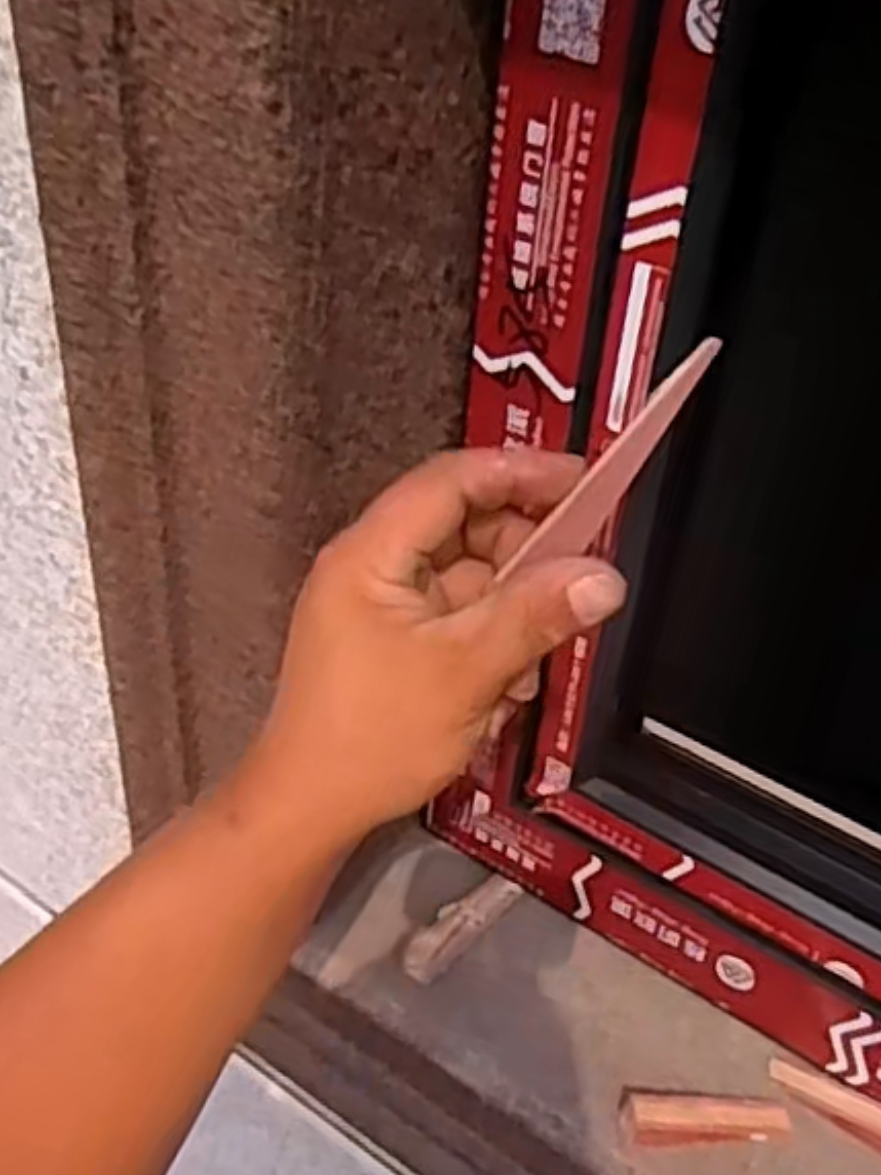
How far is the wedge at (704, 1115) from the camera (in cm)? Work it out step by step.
Endpoints: (618, 1118), (790, 1118)
Actual size: about 8.9 cm
Apparent size = 790 - 618 = 172 px
Focal length: about 1170 px
Distance = focal length * actual size / apparent size = 1170 * 8.9 / 172 = 60.5 cm
